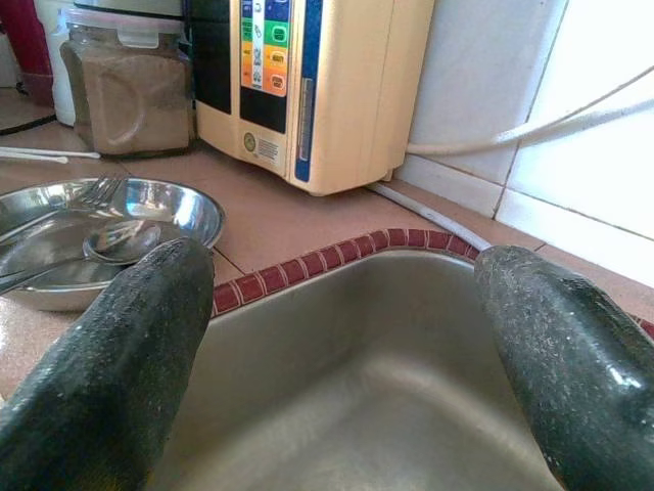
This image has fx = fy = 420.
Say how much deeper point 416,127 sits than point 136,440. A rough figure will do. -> Around 40 centimeters, I think.
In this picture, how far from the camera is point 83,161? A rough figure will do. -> 44 centimeters from the camera.
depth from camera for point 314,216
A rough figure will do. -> 38 centimeters from the camera.
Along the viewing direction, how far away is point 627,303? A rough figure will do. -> Somewhere near 31 centimeters.
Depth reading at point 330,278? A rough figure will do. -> Close to 33 centimeters.
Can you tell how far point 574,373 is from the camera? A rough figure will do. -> That's 6 centimeters.
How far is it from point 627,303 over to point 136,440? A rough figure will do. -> Around 36 centimeters, point to point.
